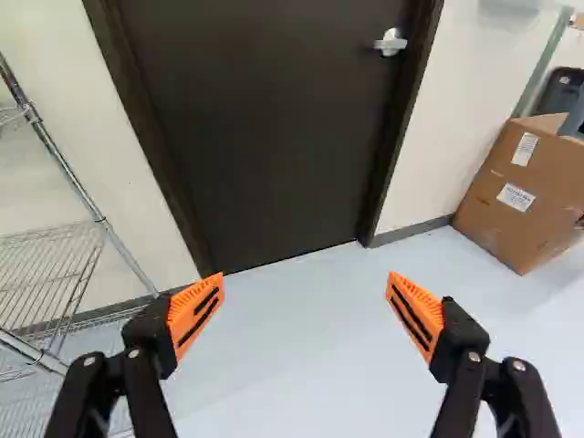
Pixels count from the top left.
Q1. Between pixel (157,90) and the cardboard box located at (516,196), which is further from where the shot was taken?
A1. cardboard box located at (516,196)

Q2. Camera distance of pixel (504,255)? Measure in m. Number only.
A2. 1.270

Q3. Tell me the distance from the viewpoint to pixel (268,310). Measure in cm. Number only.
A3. 100.8

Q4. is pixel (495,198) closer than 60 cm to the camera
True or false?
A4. False.

